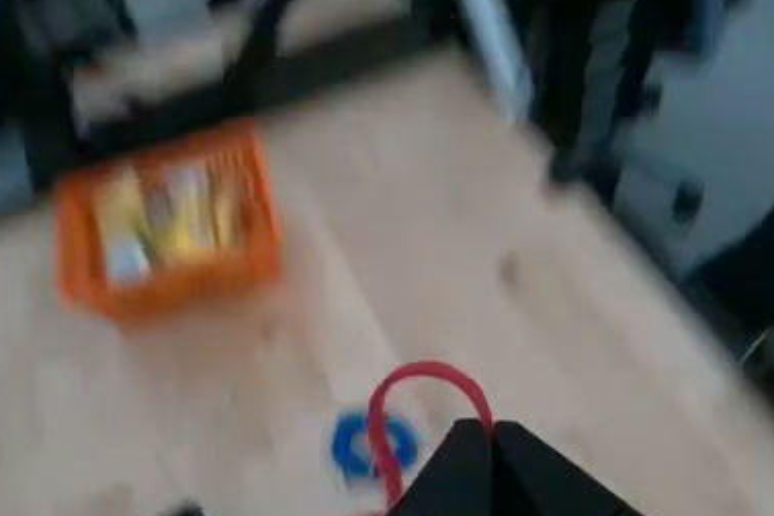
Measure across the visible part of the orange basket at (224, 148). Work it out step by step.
Actual span ≈ 16.3 cm
Edges: (57, 262), (268, 196)
Span in the image = √((268 − 57)² + (262 − 196)²) = 221 px
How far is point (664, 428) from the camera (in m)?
0.42
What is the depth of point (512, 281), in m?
0.50
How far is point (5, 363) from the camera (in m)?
0.51
